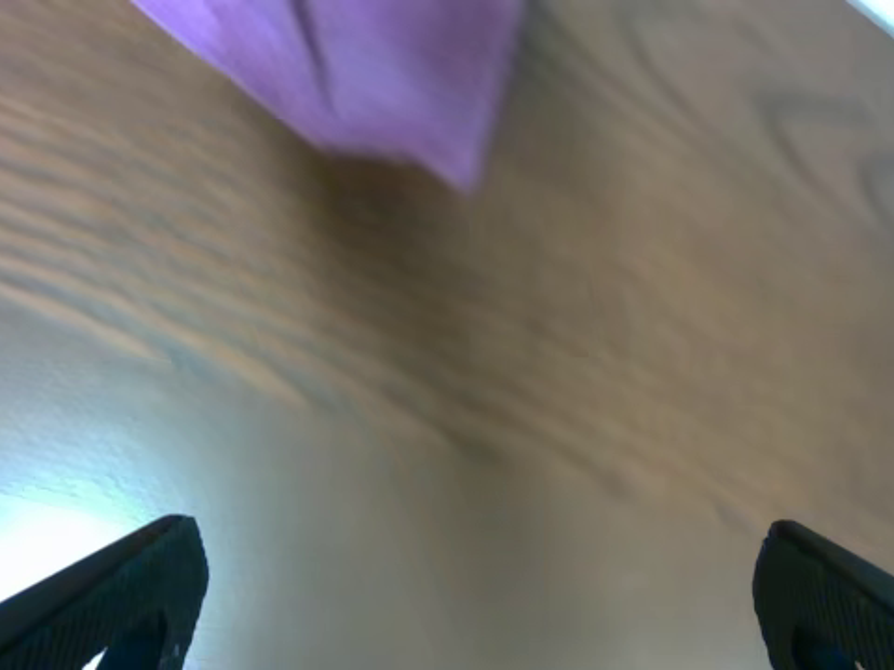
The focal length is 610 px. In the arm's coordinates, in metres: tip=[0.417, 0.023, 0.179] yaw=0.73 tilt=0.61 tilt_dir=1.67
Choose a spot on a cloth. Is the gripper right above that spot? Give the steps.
Cloth: pixel (377, 73)
Going straight down, the gripper lands at: (311, 419)
Gap right in the picture ≈ 0.018 m
Gap up in the picture ≈ 0.142 m
Picture right, in the arm's axes = (cos(yaw), sin(yaw)) = (cos(0.73), sin(0.73)) = (0.745, 0.667)
Picture up, in the arm's axes = (-sin(yaw), cos(yaw)) = (-0.667, 0.745)
Move = gap right × picture right + gap up × picture up = 0.018 × (0.745, 0.667) + 0.142 × (-0.667, 0.745) = (-0.081, 0.118) m
Goal = tip + move = (0.417, 0.023) + (-0.081, 0.118) = (0.336, 0.141) m
Length of the move = √((-0.081)² + 0.118²) = 0.143 m
Lined up (within 0.02 m)? 0.143 ≥ 0.02, so no
